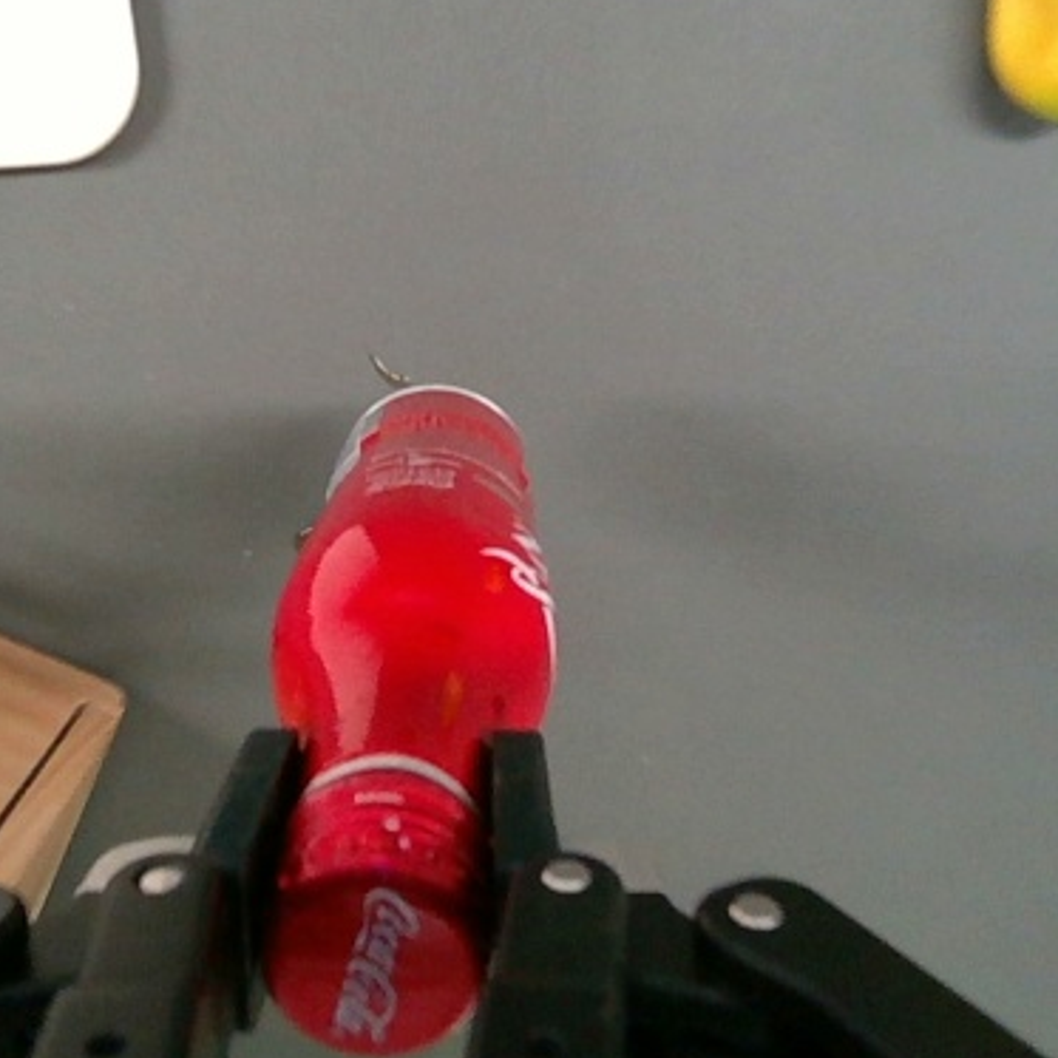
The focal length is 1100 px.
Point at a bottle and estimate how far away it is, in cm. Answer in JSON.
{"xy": [412, 650], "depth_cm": 16.5}
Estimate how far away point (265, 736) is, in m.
0.149
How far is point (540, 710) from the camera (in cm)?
17.8
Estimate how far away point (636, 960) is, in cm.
10.0
